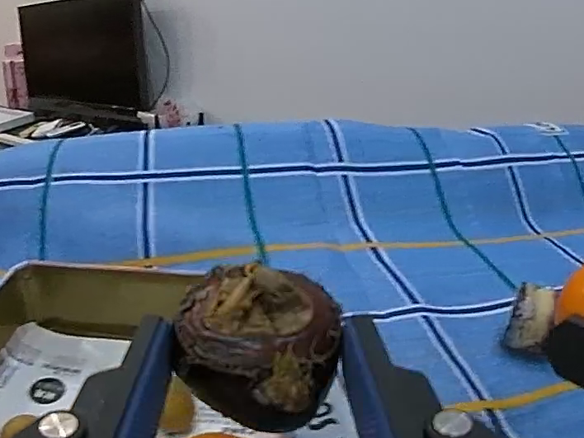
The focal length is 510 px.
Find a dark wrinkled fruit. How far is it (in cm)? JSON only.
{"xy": [259, 346], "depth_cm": 10.7}
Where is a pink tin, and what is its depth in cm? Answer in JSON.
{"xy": [6, 296], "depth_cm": 23.3}
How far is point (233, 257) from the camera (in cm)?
33.2
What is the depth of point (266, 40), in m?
1.549
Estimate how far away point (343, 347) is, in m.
0.114
